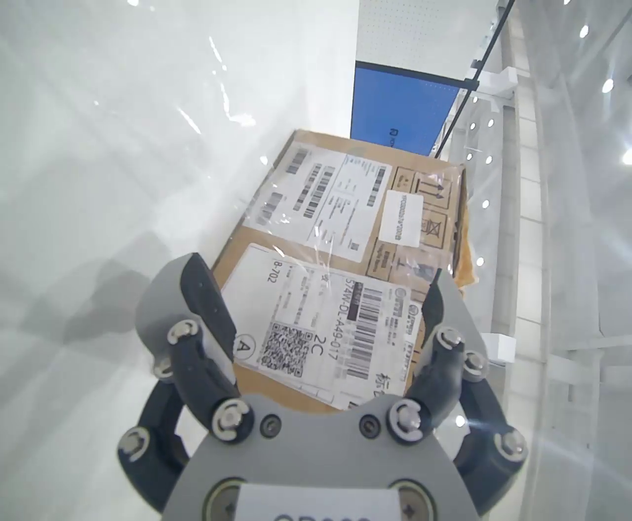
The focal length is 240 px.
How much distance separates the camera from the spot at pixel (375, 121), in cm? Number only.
235

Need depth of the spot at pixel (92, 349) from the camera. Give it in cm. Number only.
10

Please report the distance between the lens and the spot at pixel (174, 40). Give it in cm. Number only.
10

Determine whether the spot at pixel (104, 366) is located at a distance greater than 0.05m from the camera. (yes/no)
yes

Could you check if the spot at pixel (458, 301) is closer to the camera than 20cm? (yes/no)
yes

